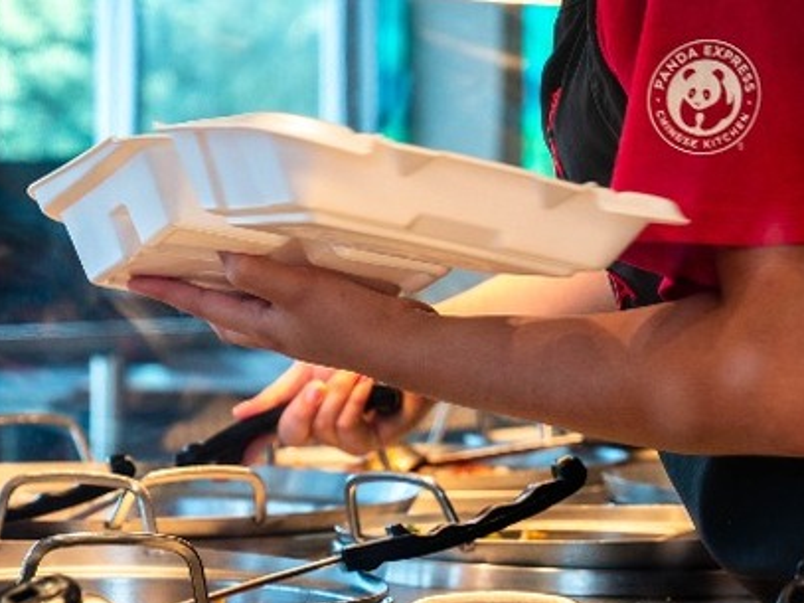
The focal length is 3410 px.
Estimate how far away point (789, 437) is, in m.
1.731
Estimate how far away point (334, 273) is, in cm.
176.1
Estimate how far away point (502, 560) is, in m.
2.446
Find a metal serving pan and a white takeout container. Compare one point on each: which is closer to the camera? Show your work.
Metal serving pan: at (109, 594), depth ≈ 224.3 cm
White takeout container: at (326, 208), depth ≈ 153.6 cm
Compare the depths: 153.6 < 224.3
Closer to the camera: white takeout container
